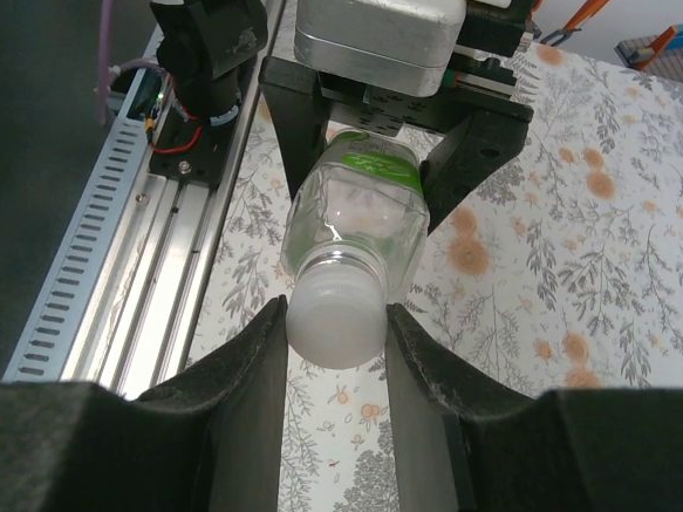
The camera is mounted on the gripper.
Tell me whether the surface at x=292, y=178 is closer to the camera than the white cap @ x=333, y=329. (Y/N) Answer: N
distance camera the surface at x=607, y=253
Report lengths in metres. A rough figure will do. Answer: Approximately 0.53 metres.
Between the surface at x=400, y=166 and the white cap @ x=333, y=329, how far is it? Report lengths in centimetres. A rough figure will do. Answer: ~9 centimetres
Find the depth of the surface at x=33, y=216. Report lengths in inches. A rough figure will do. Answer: Maybe 17 inches.
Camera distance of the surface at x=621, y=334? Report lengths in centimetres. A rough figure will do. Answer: Around 49 centimetres.
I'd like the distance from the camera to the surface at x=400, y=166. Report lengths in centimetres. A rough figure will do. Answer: Roughly 20 centimetres.
